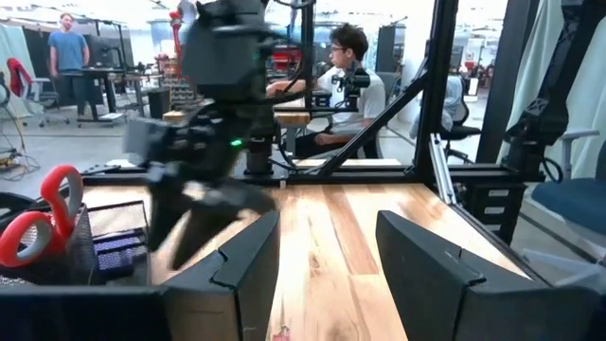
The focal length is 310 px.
**Question:** distance from camera to the point at <124, 62>? (in m) No need to be exact.
**Answer:** Maybe 4.8 meters.

**Question:** Based on this photo, what's the distance between the point at <124, 62> and the point at <485, 59>? (in m) No need to be exact.
**Answer:** Straight line: 5.4 meters.

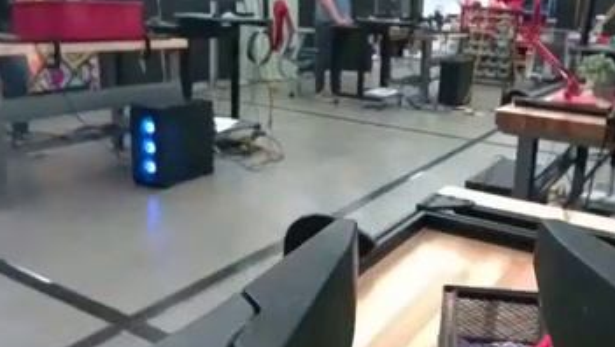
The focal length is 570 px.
**Question:** distance from camera to the point at <91, 162>? (in m) No need to be exact.
**Answer:** Maybe 4.0 meters.

**Question:** Based on this photo, what's the distance between the point at <21, 260> and the point at <11, 284>? (in m) No need to be exact.
**Answer:** Straight line: 0.2 meters.

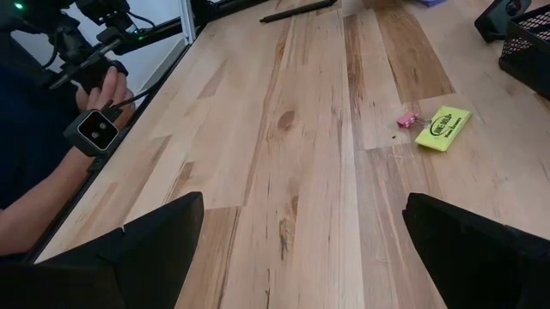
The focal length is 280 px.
**Question:** distance from camera to the point at <354, 234>? (in m) No need to be exact.
**Answer:** Maybe 0.2 meters.

**Question:** Based on this photo, what's the distance between the point at <475, 178> and the point at <351, 293>? (in m) No need to be exact.
**Answer:** Straight line: 0.1 meters.

